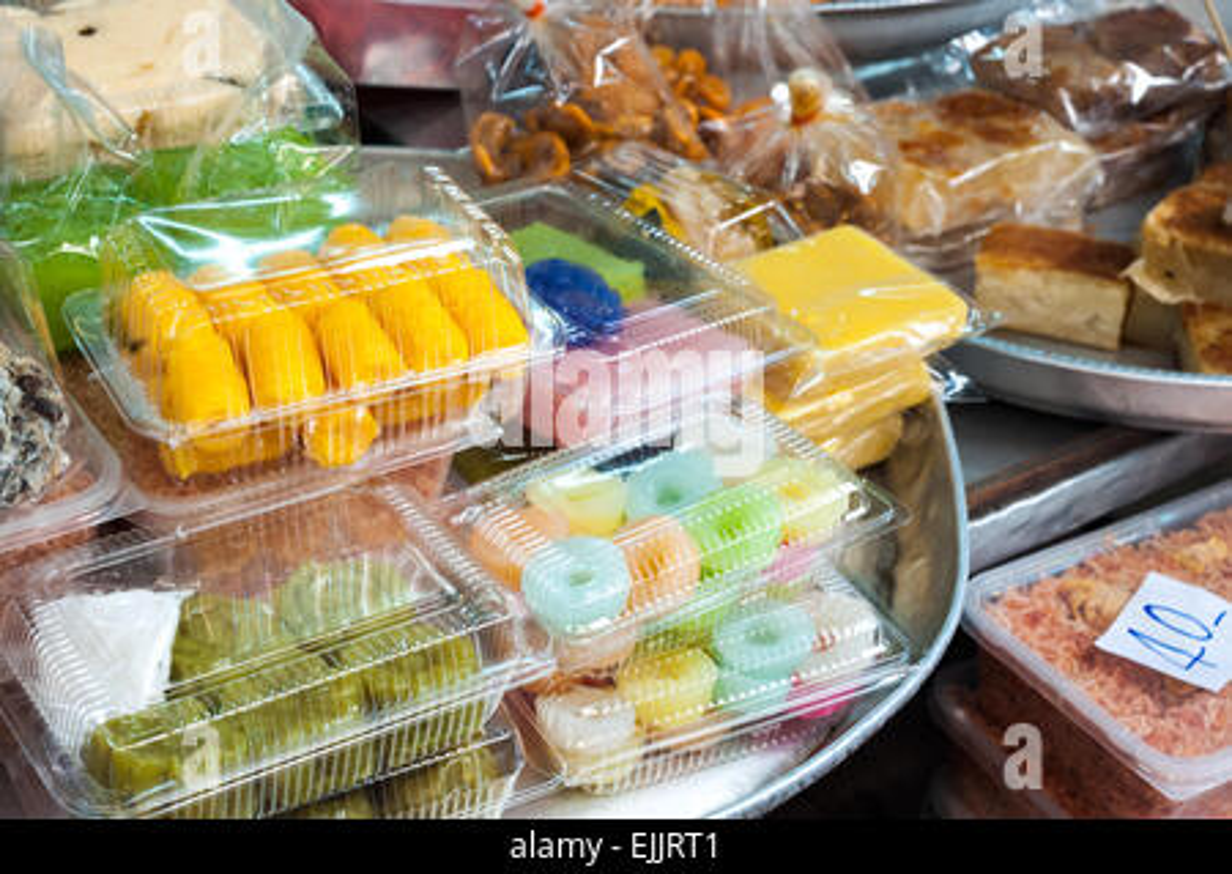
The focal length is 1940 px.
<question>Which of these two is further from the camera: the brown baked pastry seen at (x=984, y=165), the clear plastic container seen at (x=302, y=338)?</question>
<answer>The brown baked pastry is more distant.</answer>
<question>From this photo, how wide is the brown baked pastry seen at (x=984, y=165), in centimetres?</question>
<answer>About 9.8 cm, judging by the image.</answer>
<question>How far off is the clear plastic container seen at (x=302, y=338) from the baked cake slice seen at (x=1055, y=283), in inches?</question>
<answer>About 15.4 in.</answer>
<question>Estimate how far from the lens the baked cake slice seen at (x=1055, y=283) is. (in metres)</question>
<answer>It's 0.889 m away.</answer>
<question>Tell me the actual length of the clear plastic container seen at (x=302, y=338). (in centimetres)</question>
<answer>It's about 15.5 cm long.</answer>
